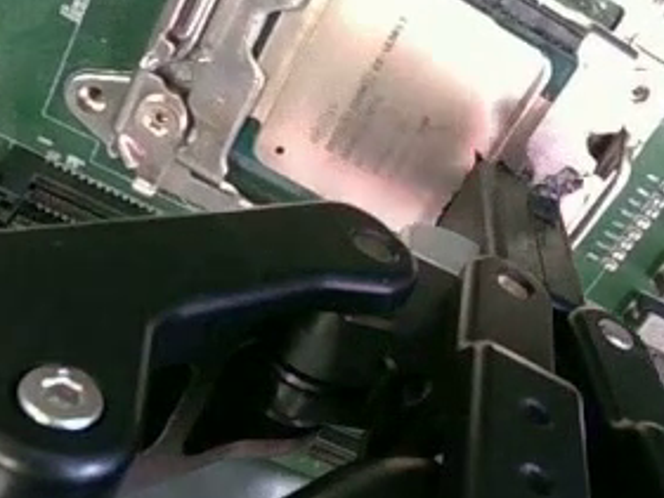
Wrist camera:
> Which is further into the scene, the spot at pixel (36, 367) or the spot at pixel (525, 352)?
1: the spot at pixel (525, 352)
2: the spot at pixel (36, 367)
1: the spot at pixel (525, 352)
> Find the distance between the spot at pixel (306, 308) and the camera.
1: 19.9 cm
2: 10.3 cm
2: 10.3 cm
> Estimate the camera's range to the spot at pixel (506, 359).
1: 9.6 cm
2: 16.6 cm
1: 9.6 cm
